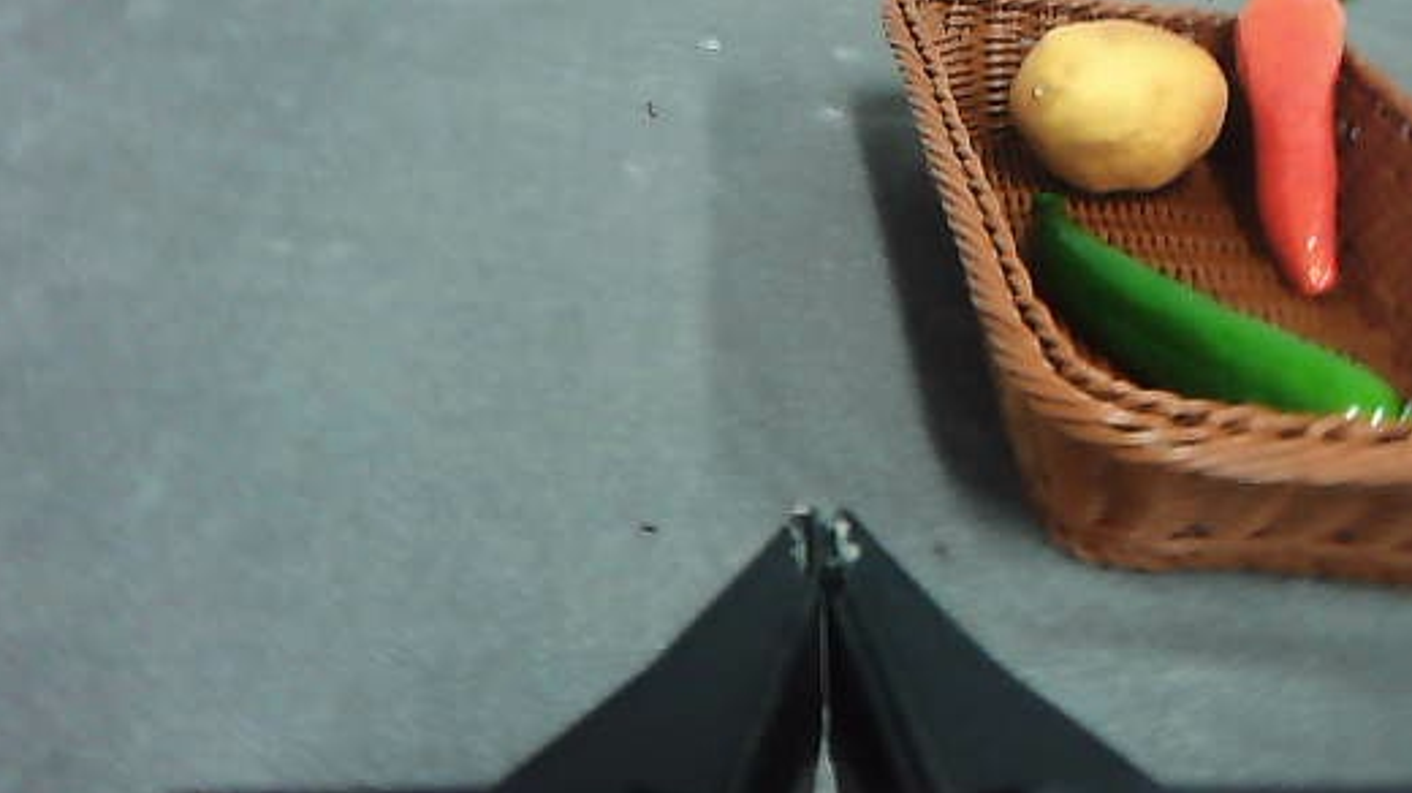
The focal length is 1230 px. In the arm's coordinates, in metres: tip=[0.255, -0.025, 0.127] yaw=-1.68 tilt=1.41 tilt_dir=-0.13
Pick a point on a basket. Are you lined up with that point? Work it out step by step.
Basket: pixel (1155, 465)
Going straight down, the gripper lands: below the picture
Gap right in the picture ≈ 0.079 m
Gap up in the picture ≈ 0.106 m
Picture right, in the arm's axes = (cos(yaw), sin(yaw)) = (cos(-1.68), sin(-1.68)) = (-0.109, -0.994)
Picture up, in the arm's axes = (-sin(yaw), cos(yaw)) = (0.994, -0.109)
Move = gap right * picture right + gap up * picture up = 0.079 * (-0.109, -0.994) + 0.106 * (0.994, -0.109) = (0.097, -0.090) m
Goal = tip + move = (0.255, -0.025) + (0.097, -0.090) = (0.352, -0.115) m
Distance to move = sqrt(0.097^2 + (-0.090)^2) = 0.132 m
Lined up (within 0.02 m)? 0.132 >= 0.02, so no
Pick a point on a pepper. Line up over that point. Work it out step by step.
Pepper: pixel (1196, 329)
Going straight down, the gripper lands: below the picture
Gap right in the picture ≈ 0.115 m
Gap up in the picture ≈ 0.192 m
Picture right, in the arm's axes = (cos(yaw), sin(yaw)) = (cos(-1.68), sin(-1.68)) = (-0.109, -0.994)
Picture up, in the arm's axes = (-sin(yaw), cos(yaw)) = (0.994, -0.109)
Move = gap right * picture right + gap up * picture up = 0.115 * (-0.109, -0.994) + 0.192 * (0.994, -0.109) = (0.178, -0.135) m
Goal = tip + move = (0.255, -0.025) + (0.178, -0.135) = (0.433, -0.160) m
Distance to move = sqrt(0.178^2 + (-0.135)^2) = 0.223 m
Lined up before the move (within 0.02 m)? 0.223 >= 0.02, so no
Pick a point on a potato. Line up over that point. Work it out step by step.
Potato: pixel (1120, 101)
Going straight down, the gripper lands: below the picture
Gap right in the picture ≈ 0.110 m
Gap up in the picture ≈ 0.303 m
Picture right, in the arm's axes = (cos(yaw), sin(yaw)) = (cos(-1.68), sin(-1.68)) = (-0.109, -0.994)
Picture up, in the arm's axes = (-sin(yaw), cos(yaw)) = (0.994, -0.109)
Move = gap right * picture right + gap up * picture up = 0.110 * (-0.109, -0.994) + 0.303 * (0.994, -0.109) = (0.289, -0.142) m
Goal = tip + move = (0.255, -0.025) + (0.289, -0.142) = (0.544, -0.167) m
Distance to move = sqrt(0.289^2 + (-0.142)^2) = 0.322 m
Lined up before the move (within 0.02 m)? 0.322 >= 0.02, so no
